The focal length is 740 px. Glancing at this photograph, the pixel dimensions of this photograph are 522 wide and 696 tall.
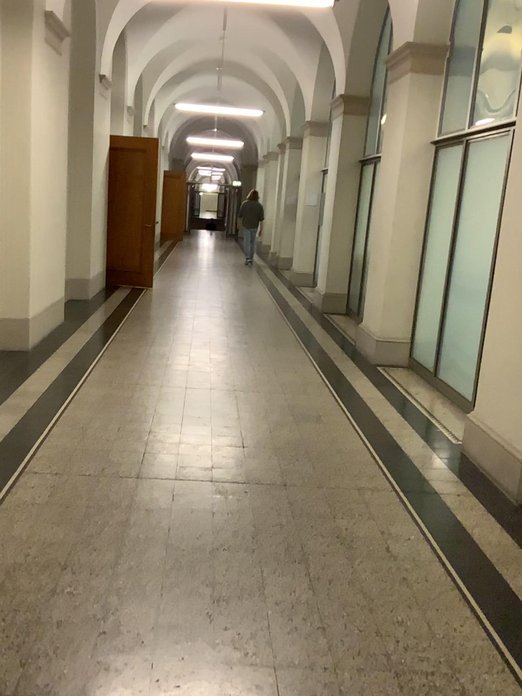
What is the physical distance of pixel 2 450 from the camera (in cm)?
413

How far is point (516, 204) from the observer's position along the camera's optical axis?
4.39 metres

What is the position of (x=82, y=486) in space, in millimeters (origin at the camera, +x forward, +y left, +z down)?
(3770, 916, 707)

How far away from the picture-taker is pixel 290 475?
4167 mm

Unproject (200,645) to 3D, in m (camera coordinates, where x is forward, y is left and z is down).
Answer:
(2.52, 0.21, 1.02)

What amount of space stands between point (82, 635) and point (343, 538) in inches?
53.9

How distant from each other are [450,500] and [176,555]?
64.7 inches

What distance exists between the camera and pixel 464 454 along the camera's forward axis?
4.80 m

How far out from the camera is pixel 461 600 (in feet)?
9.72

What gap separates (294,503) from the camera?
12.5 ft

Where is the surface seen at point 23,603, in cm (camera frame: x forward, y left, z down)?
(266, 86, 93)

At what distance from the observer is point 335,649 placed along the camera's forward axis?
8.40 feet

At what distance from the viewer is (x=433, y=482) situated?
425 centimetres

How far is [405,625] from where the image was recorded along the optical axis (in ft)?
9.02
